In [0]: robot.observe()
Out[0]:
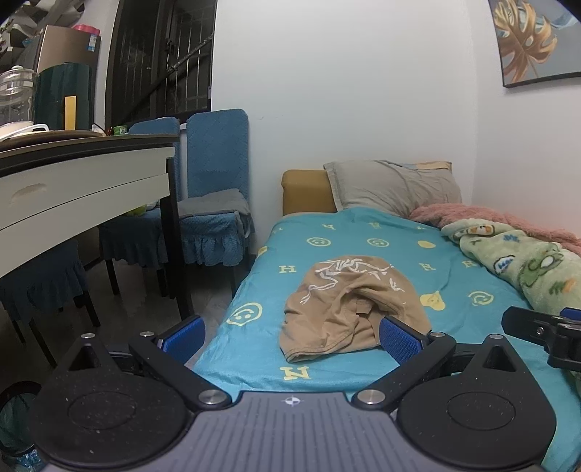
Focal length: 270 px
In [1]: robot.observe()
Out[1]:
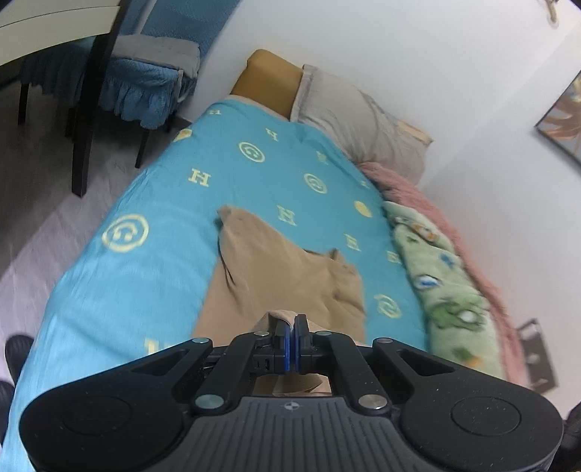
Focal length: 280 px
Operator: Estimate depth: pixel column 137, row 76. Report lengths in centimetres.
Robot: 70.9 centimeters
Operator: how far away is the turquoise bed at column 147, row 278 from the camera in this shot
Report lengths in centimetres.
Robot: 34.2 centimeters
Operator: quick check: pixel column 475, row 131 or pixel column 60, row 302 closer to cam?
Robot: pixel column 60, row 302
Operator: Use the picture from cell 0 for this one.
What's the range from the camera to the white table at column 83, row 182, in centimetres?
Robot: 42.2 centimeters
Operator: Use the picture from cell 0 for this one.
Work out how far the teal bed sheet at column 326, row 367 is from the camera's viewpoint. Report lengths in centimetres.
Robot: 37.3 centimeters
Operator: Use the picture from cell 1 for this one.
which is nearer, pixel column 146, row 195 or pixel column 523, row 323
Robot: pixel column 146, row 195
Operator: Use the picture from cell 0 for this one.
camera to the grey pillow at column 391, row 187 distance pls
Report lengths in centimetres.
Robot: 116.0 centimeters
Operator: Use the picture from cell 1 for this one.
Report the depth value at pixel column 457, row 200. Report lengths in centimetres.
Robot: 117.2 centimeters
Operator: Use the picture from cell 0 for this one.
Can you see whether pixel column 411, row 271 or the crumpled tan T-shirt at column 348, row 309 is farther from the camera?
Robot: pixel column 411, row 271
